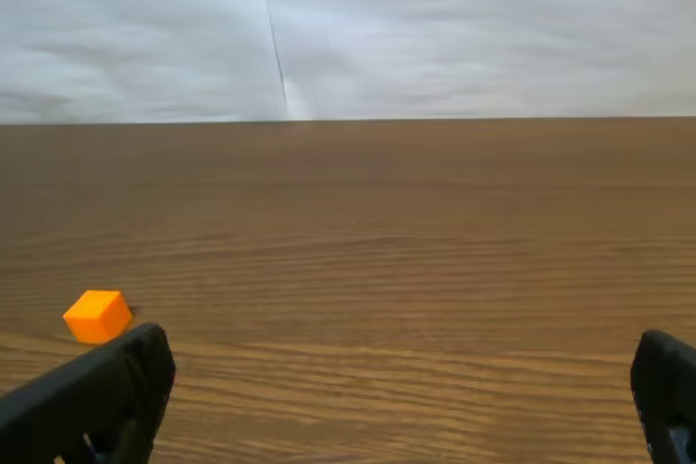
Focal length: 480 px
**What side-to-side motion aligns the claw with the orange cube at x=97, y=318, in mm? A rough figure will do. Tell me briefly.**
Around 208mm to the left.

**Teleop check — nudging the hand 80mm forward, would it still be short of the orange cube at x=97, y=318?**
Yes

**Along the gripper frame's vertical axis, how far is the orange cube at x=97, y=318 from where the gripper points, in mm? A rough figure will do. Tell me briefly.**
It's 144mm down.

